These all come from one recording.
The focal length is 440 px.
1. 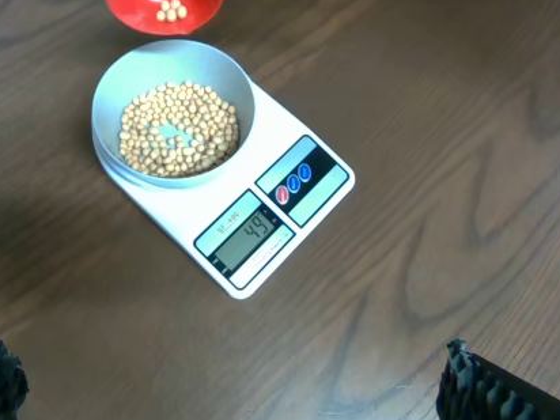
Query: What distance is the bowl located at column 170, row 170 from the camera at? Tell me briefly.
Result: 33.0 centimeters from the camera.
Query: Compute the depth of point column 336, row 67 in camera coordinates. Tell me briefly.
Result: That's 45.3 centimeters.
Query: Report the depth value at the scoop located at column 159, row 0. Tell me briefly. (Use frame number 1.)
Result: 25.4 centimeters from the camera.
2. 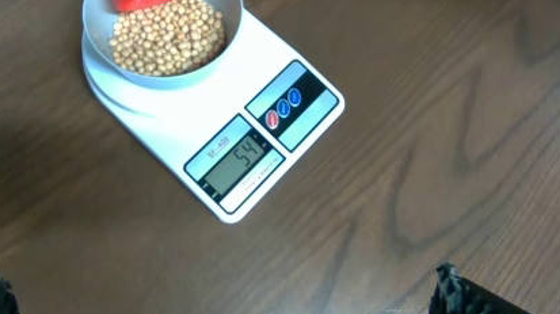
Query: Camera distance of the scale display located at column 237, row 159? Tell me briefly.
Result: I'd estimate 36.0 centimeters.
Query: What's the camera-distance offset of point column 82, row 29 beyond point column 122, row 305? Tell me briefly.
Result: Point column 82, row 29 is farther by 6.3 centimeters.
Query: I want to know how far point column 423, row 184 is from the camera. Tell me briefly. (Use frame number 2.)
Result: 39.9 centimeters from the camera.
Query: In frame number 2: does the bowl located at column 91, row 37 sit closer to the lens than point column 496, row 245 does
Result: Yes.
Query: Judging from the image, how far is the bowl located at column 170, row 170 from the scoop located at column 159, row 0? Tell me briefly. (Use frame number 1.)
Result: Straight line: 12.1 centimeters.
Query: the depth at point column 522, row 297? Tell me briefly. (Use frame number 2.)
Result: Looks like 38.3 centimeters.
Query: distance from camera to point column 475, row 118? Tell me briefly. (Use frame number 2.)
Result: Its depth is about 42.7 centimeters.
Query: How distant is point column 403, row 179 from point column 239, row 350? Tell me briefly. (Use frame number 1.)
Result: I'd say 21.3 centimeters.
